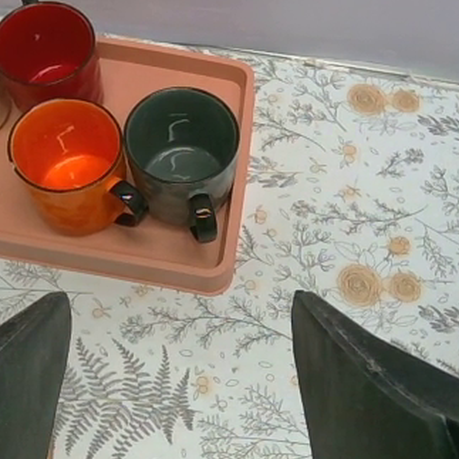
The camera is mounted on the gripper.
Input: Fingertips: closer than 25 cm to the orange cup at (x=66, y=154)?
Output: no
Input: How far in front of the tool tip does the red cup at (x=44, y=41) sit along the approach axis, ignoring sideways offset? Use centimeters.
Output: around 37.9 cm
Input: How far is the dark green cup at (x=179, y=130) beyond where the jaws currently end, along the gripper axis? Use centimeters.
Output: around 29.4 cm
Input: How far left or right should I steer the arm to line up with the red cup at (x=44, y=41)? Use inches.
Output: left by 5.1 in
